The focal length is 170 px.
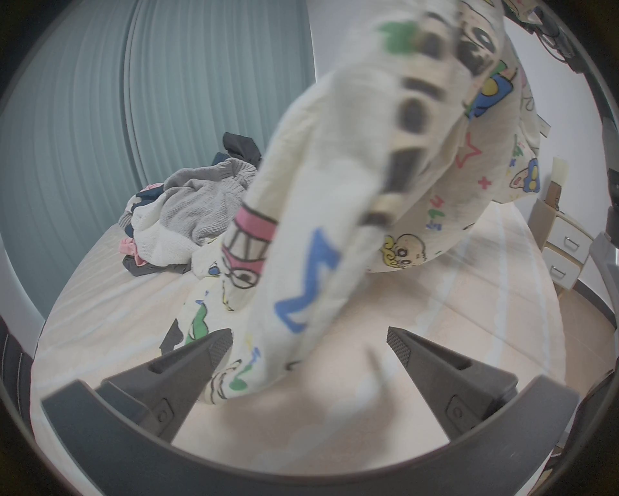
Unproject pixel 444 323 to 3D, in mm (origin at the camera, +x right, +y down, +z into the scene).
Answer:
(128, 71, 122)

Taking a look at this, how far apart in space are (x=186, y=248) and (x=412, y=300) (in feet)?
0.949

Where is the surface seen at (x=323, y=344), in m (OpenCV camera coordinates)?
(0.012, 0.080, 0.126)

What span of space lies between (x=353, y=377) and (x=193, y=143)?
1.492 metres

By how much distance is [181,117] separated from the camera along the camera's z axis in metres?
0.810

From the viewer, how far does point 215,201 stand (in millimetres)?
255

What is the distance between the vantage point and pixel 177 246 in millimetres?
201

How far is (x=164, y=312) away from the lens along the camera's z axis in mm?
148

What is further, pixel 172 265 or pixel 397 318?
pixel 172 265

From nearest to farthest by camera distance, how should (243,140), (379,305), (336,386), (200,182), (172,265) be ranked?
(336,386) → (379,305) → (172,265) → (200,182) → (243,140)

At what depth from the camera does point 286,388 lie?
0.097 meters

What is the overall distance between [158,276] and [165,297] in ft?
0.240

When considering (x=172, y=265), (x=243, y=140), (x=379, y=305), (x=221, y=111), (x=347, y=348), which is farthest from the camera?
(x=221, y=111)

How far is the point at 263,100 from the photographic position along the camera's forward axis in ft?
3.685

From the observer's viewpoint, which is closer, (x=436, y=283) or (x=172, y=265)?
(x=436, y=283)

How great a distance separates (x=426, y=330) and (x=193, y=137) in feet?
5.004

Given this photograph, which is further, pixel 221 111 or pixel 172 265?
pixel 221 111

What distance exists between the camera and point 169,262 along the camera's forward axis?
0.203 metres

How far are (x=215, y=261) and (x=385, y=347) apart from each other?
17.0 cm

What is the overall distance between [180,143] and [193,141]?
0.318ft

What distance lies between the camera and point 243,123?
3.685 ft

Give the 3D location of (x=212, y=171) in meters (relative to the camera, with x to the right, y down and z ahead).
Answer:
(-0.196, -0.155, 0.296)

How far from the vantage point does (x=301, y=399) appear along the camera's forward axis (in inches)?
3.54
